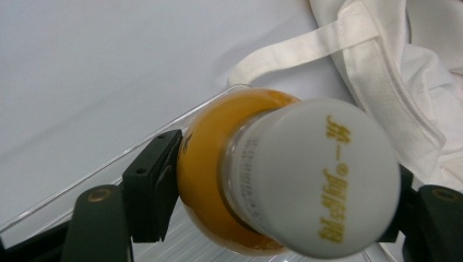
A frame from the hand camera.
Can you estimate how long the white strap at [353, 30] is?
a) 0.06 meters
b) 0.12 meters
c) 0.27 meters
b
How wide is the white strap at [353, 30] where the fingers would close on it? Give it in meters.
0.02 meters.
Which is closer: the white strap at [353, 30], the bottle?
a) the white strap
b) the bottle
b
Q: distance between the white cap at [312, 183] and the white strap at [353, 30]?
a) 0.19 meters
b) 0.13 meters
a
